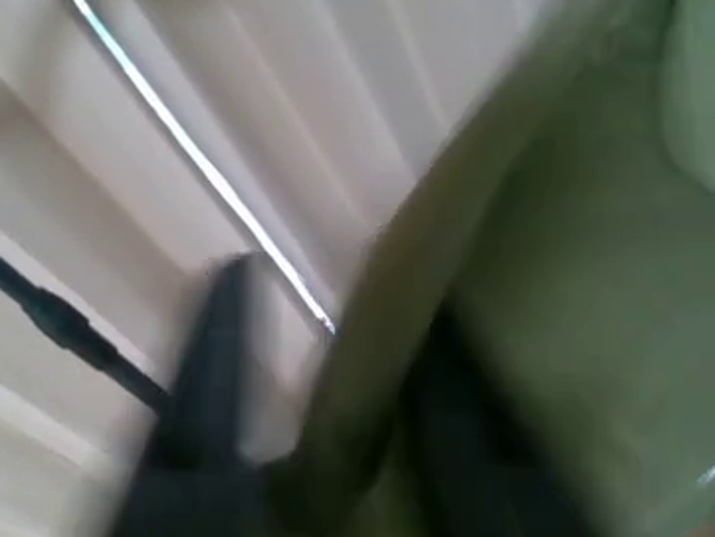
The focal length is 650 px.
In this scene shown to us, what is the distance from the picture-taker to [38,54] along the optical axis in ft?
1.851

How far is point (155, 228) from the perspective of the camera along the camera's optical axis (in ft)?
2.507

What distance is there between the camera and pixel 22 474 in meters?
0.925

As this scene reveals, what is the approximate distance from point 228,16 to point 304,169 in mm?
207

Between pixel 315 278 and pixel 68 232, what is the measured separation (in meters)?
0.340

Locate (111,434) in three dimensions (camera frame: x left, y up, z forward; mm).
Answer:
(375, -252, 930)

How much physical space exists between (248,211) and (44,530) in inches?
27.49

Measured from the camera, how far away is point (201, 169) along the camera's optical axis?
2.351ft

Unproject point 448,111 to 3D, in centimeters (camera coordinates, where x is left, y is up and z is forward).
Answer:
(-10.7, 19.3, 82.9)

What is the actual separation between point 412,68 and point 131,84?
32.2 centimetres

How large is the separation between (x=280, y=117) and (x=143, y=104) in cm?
15.6

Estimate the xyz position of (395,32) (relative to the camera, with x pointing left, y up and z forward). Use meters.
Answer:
(-0.036, 0.258, 0.728)

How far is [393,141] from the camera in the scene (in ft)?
2.683

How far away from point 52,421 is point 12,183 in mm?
385

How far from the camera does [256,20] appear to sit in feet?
2.135

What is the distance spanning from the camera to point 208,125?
26.71 inches

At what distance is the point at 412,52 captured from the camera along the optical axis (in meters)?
0.753

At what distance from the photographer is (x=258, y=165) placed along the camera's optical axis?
0.740 meters
